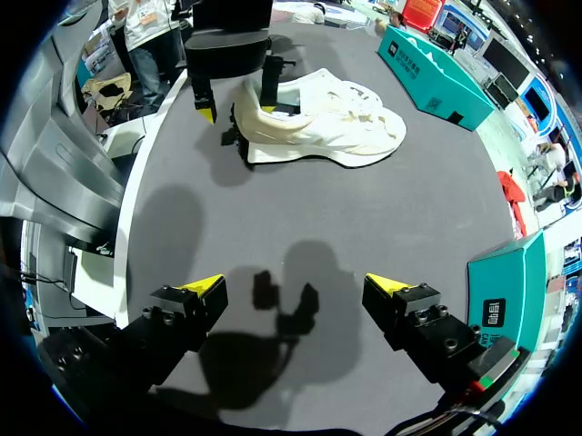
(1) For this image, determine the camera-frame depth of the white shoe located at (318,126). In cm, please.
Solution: roughly 22.5cm
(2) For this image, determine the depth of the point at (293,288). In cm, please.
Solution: roughly 23.2cm
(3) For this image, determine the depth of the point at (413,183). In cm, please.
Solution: roughly 30.1cm
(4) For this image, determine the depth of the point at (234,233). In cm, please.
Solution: roughly 25.1cm
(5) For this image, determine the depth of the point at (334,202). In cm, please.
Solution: roughly 27.7cm
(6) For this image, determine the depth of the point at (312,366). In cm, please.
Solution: roughly 19.5cm
